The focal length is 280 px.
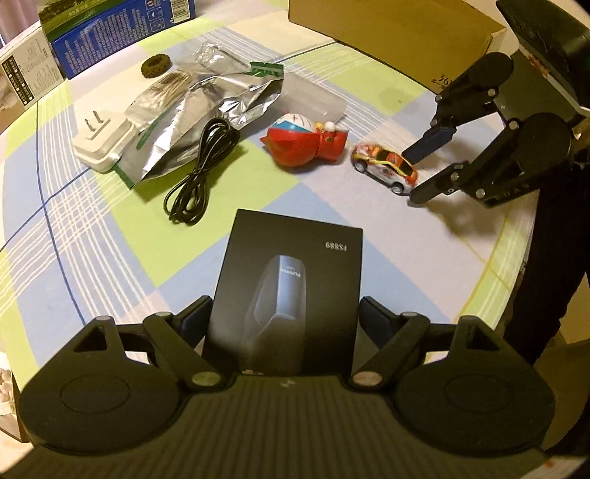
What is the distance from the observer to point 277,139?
204mm

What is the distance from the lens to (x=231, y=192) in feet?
0.747

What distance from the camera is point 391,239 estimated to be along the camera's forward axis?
21.3 cm

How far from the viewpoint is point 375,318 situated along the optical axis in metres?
0.120

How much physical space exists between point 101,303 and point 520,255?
1.285 ft

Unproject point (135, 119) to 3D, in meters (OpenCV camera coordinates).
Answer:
(-0.175, -0.130, 0.262)

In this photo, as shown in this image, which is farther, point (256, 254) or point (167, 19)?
point (167, 19)

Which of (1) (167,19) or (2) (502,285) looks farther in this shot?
(1) (167,19)

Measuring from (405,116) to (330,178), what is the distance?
14.4cm

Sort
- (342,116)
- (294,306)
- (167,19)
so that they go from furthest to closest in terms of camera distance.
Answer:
(167,19) → (342,116) → (294,306)

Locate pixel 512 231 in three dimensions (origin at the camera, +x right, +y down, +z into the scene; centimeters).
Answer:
(23.8, -0.2, 22.0)

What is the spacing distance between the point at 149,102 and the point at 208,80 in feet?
0.275

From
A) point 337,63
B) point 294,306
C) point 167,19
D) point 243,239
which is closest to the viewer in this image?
point 294,306

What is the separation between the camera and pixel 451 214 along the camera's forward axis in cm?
22.5

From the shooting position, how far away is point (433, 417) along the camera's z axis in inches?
1.66

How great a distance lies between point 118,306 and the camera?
0.588 ft

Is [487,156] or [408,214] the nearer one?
[487,156]

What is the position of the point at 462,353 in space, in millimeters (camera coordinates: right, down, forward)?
(51, 34, 62)

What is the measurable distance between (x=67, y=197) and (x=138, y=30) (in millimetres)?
361

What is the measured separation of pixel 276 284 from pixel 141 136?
200 millimetres

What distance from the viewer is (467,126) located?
289mm

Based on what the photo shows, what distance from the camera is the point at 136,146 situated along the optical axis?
0.737ft

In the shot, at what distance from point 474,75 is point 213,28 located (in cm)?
42.6
